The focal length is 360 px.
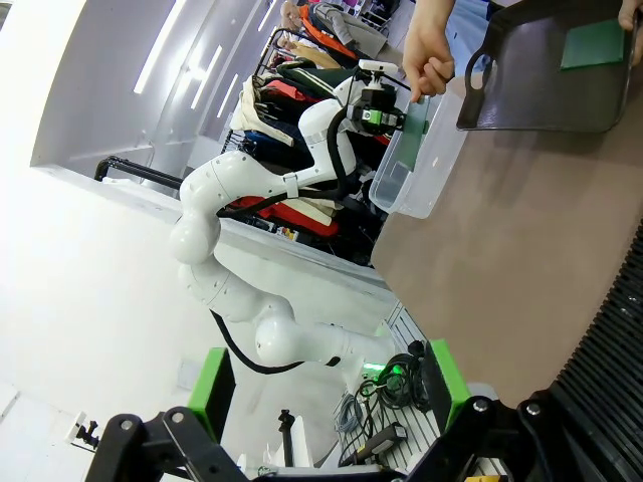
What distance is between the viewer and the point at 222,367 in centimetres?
13.9

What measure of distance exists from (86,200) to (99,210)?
0.104m

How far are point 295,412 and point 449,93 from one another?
2239 millimetres

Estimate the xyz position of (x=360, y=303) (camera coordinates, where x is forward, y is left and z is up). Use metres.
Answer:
(2.112, -0.222, -0.323)

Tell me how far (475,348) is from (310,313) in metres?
1.618

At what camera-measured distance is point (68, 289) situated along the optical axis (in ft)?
6.228

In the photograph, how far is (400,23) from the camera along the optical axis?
5.157m

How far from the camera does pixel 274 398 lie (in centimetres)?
227.9

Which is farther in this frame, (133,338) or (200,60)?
(200,60)

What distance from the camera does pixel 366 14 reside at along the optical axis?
6.460 metres

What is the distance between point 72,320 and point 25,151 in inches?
44.47

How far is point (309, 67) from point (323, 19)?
1449 mm

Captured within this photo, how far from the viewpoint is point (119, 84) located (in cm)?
238.1

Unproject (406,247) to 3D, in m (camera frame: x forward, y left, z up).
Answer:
(0.878, -0.207, 0.003)

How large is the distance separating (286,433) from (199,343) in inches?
42.47

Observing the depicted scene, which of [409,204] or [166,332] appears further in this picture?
[166,332]

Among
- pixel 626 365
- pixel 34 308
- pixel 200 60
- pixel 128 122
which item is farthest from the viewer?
pixel 200 60

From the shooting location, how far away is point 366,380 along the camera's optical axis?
94.9cm

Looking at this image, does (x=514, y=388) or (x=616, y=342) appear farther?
(x=514, y=388)

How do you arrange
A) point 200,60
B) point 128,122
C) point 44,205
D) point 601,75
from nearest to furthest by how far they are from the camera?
point 601,75 < point 44,205 < point 128,122 < point 200,60

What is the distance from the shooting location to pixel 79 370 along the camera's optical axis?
2.085 m

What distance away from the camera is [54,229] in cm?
176.8

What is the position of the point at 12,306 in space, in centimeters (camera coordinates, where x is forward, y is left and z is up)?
(187.3, 219.7, -41.1)
